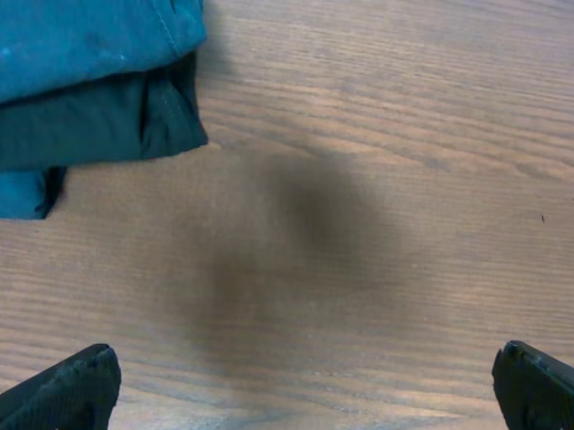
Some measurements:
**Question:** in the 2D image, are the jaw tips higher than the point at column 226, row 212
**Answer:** no

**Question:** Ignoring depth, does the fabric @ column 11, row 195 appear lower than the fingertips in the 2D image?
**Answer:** no

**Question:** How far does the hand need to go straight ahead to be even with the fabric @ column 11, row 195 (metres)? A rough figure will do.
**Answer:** 0.15

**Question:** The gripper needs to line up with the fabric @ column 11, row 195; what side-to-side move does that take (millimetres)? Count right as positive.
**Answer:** -181

